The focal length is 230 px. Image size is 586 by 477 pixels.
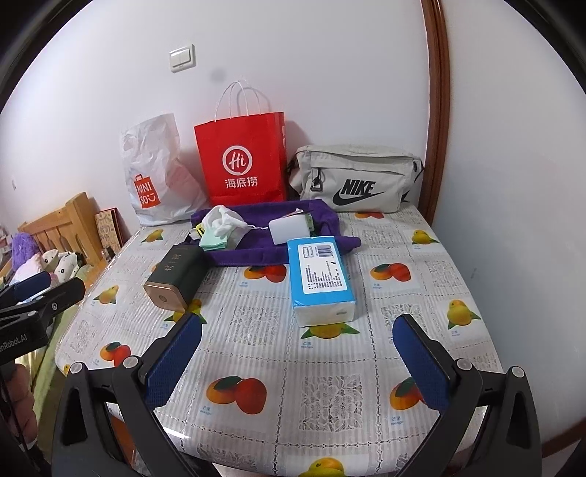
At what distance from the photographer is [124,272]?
0.445m

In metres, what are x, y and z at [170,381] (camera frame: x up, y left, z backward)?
(-0.054, 0.052, -0.070)

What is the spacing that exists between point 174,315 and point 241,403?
0.205m

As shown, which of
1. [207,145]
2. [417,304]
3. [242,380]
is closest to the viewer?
[242,380]

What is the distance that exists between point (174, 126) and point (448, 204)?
0.859 m

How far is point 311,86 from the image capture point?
53.5 centimetres

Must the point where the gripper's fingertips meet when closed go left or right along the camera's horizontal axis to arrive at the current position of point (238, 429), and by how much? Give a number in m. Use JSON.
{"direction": "left", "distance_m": 0.074}

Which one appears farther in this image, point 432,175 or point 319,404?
point 432,175

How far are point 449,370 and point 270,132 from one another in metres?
0.576

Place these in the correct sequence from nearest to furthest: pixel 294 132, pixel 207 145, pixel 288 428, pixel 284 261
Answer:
pixel 288 428, pixel 284 261, pixel 207 145, pixel 294 132

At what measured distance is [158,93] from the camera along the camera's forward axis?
509 millimetres

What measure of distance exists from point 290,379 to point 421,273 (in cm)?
31.8

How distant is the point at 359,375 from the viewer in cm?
26.0

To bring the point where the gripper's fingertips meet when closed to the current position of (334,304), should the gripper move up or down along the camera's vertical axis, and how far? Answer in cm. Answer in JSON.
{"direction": "down", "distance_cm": 3.9}

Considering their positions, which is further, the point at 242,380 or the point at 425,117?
the point at 425,117

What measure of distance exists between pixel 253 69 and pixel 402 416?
837mm

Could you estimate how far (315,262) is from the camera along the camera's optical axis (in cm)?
36.3

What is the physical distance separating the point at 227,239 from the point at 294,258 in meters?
0.169

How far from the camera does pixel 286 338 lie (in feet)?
1.041

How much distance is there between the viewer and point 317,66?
1.629 ft

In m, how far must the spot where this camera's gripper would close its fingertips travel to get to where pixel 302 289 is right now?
0.192

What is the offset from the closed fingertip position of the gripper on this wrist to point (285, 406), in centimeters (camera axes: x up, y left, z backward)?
(-15.9, 1.7, -10.3)

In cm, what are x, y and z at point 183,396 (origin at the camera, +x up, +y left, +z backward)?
(-20.4, 15.9, -23.4)

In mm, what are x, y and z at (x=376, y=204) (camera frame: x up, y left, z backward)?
(123, -216, -585)

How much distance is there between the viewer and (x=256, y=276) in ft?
1.396

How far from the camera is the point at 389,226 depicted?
0.547 m

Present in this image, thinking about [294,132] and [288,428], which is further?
[294,132]
